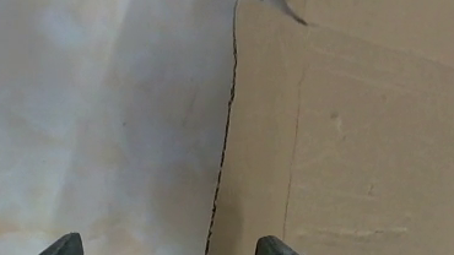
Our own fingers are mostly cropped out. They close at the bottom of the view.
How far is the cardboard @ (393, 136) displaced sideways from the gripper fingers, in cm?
right by 10.2
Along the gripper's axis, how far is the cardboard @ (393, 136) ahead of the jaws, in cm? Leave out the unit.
8.2
